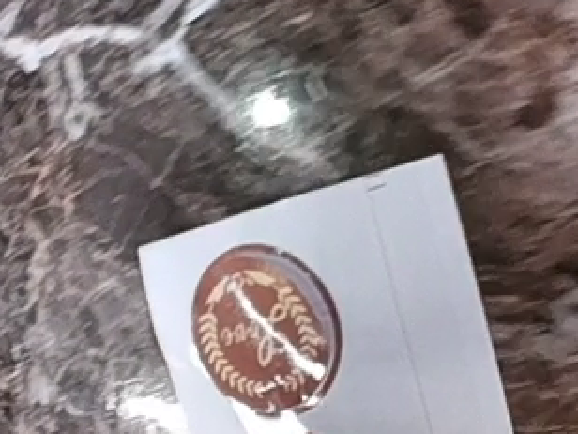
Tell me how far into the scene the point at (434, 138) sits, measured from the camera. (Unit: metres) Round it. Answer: Its depth is about 0.10 m.
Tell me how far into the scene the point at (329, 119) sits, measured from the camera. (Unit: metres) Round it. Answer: Its depth is about 0.11 m.
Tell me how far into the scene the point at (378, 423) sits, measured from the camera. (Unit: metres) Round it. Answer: Its depth is about 0.11 m.
